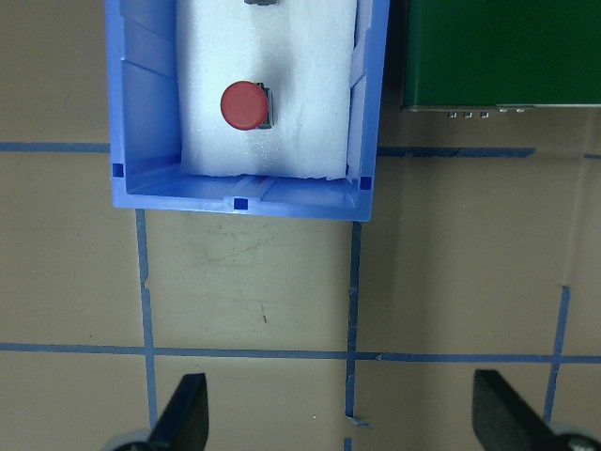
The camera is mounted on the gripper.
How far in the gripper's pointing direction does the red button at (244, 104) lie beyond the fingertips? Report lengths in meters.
0.200 m

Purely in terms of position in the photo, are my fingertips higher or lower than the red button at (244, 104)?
lower

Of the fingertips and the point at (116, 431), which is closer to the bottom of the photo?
the point at (116, 431)

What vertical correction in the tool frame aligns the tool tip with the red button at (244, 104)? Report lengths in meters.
up by 0.132 m

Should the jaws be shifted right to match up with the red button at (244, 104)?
no

